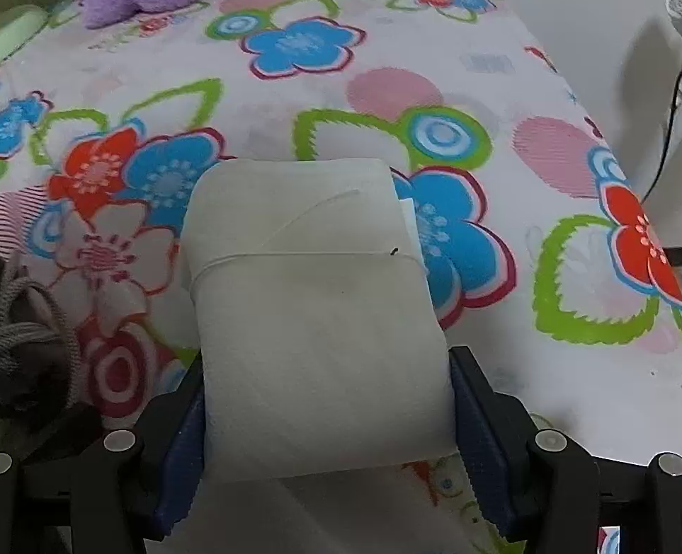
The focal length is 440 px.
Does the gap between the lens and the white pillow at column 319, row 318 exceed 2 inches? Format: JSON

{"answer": true}

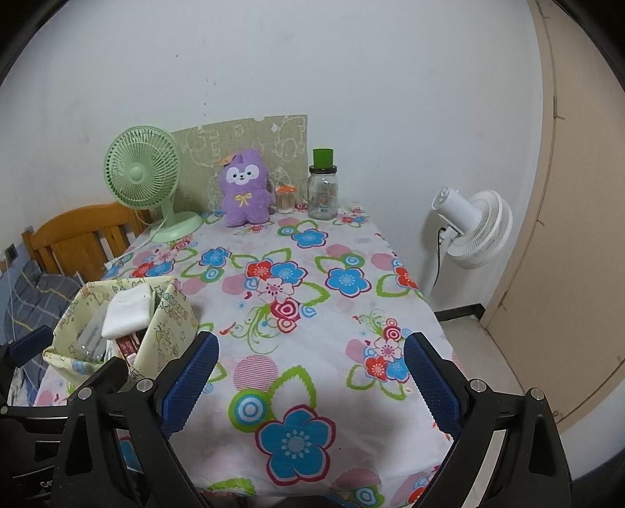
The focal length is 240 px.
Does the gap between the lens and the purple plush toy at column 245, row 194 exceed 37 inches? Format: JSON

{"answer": false}

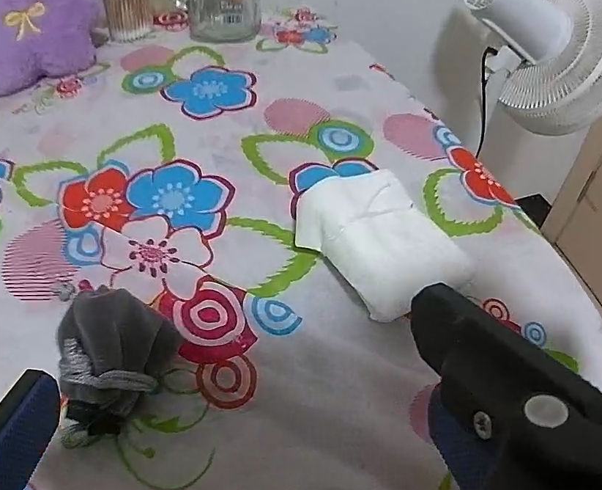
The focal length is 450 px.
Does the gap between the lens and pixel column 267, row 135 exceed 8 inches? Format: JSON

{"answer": true}

